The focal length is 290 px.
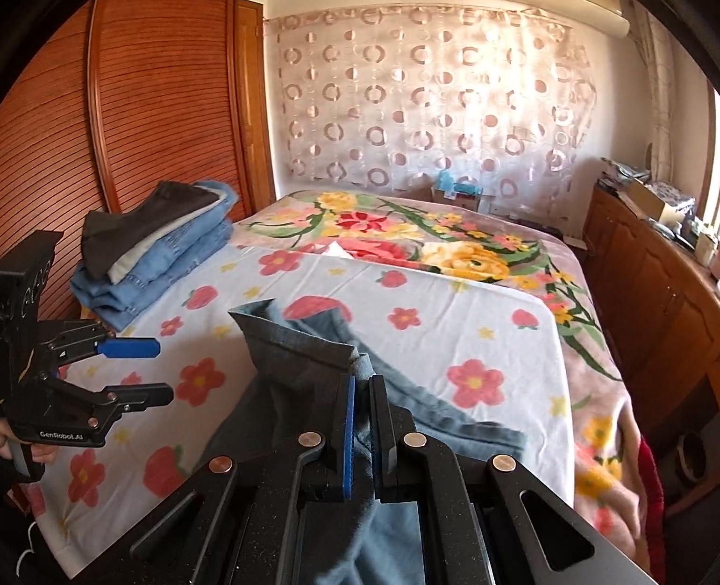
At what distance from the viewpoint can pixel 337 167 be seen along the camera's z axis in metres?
2.08

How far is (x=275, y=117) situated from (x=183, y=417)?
239.0 centimetres

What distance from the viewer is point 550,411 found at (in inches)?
7.90

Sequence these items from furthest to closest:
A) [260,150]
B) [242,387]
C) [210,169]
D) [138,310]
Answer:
1. [260,150]
2. [210,169]
3. [138,310]
4. [242,387]

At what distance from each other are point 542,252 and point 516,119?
3.452 feet

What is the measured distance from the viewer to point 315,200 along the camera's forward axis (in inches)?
53.77

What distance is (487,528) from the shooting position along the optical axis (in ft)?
0.16

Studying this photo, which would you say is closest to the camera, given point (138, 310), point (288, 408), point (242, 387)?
point (288, 408)

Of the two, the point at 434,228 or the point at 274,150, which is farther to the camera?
the point at 274,150

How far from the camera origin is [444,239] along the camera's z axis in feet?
3.49

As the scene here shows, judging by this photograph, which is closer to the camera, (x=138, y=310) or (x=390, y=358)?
(x=390, y=358)

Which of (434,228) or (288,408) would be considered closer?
(288,408)

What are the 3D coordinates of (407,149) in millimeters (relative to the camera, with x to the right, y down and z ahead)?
(324, -990, 1827)

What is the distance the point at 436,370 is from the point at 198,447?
0.708 ft

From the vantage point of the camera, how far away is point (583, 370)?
53.1cm

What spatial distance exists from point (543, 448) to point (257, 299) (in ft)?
1.09

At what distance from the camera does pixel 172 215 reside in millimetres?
340

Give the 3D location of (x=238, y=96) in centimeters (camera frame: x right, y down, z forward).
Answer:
(-56.0, -92.4, 104.9)

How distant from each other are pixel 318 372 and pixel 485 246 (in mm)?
1015

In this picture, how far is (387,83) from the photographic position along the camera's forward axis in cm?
158.9

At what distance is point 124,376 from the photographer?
23.6 centimetres

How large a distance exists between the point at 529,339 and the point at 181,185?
551 millimetres

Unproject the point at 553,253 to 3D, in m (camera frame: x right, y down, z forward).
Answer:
(0.803, -0.175, 1.020)
